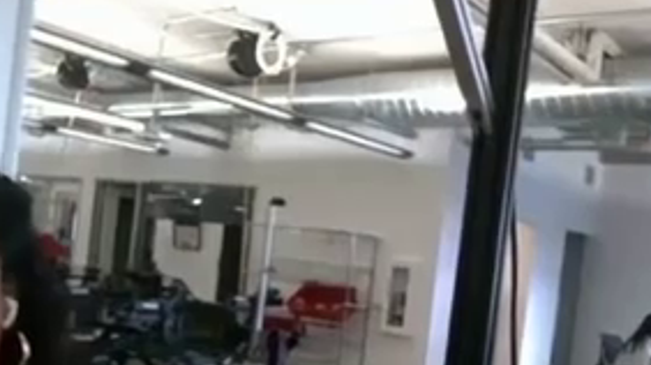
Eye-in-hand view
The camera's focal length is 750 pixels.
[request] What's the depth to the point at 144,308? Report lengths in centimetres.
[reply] 483.0 centimetres
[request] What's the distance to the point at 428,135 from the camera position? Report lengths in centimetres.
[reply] 524.2 centimetres
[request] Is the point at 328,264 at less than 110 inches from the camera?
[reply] No
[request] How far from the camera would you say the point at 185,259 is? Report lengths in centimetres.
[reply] 537.2 centimetres
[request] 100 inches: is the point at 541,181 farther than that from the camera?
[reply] Yes
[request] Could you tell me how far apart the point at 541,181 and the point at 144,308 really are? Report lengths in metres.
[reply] 2.818 metres
